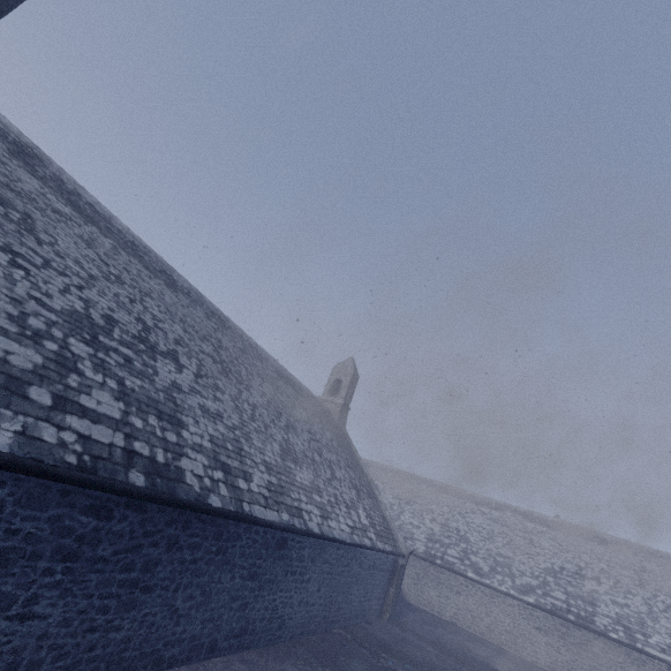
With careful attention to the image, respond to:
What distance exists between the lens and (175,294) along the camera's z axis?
1279 cm

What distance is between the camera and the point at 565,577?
82.3 ft

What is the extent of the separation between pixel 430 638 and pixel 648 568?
60.9 ft

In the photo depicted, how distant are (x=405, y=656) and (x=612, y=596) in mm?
18447

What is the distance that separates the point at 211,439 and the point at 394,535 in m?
15.2

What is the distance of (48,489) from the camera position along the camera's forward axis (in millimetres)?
5133

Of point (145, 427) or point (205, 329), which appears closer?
point (145, 427)

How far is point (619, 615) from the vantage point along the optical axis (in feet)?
73.8

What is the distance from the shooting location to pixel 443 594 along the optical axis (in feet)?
83.2

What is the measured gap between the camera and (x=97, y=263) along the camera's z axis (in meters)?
9.30

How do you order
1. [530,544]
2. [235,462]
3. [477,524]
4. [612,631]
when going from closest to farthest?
[235,462] → [612,631] → [530,544] → [477,524]

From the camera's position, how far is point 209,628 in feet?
26.6

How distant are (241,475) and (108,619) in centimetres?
363

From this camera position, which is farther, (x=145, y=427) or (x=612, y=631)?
(x=612, y=631)

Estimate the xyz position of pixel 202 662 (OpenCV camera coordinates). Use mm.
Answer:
(-2824, 6918, 8004)

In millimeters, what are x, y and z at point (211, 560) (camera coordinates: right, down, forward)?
(-2626, 4765, 7940)

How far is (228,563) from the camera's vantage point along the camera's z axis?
841cm

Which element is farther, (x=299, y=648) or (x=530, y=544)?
(x=530, y=544)

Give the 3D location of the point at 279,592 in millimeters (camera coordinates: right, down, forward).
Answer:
(-1535, 7021, 10296)

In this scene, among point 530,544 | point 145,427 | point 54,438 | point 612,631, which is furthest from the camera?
point 530,544

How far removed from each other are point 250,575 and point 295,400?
9.38 m

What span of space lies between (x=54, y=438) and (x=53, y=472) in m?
0.50

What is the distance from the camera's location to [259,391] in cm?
1424
